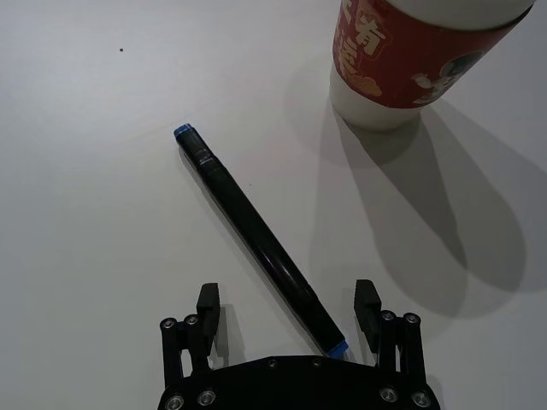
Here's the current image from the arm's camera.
The distance between the lens and pixel (222, 156) is 230 mm.
The estimated depth of the pen seen at (257, 235) from the camera is 194 mm.
In camera coordinates, pixel (315, 117) has a depth of 243 mm.
The picture puts pixel (515, 97) at a depth of 256 mm.
Pixel (37, 55) appears at a camera distance of 248 mm.
In camera coordinates, pixel (298, 219) has a depth of 221 mm.
